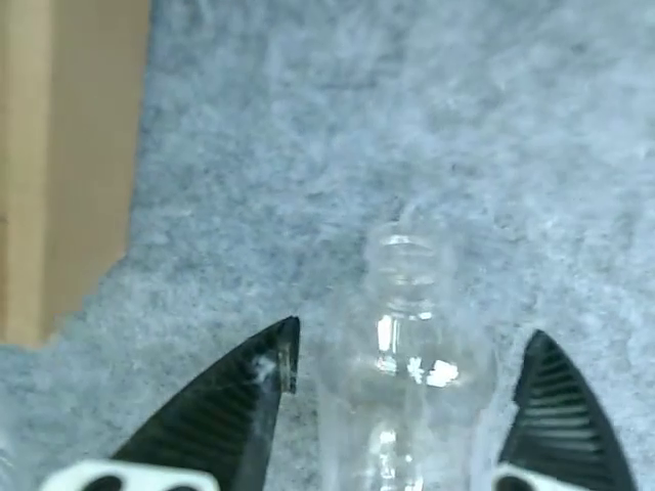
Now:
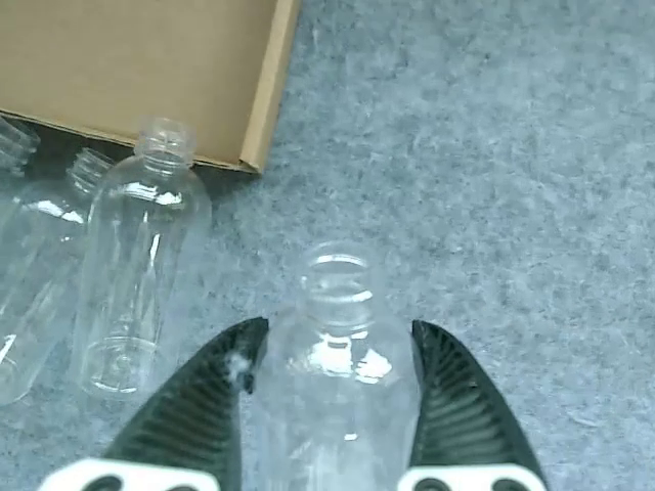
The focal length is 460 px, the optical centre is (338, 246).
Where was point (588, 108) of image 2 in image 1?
out of view
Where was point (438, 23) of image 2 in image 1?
out of view
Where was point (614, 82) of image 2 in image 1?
out of view
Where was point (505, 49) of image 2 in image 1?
[617, 34]
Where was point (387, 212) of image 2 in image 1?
[344, 320]
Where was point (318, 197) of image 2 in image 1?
[227, 292]
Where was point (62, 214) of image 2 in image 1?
out of view
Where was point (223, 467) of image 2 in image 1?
on the gripper
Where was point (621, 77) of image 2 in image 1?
out of view
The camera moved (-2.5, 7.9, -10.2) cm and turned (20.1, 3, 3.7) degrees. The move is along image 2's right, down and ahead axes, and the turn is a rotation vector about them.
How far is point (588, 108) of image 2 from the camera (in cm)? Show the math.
Same point in image 1: out of view, so can't triangulate
Depth ≈ 21.6 cm
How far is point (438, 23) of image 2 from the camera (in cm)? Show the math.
Same point in image 1: out of view, so can't triangulate
Depth ≈ 21.1 cm
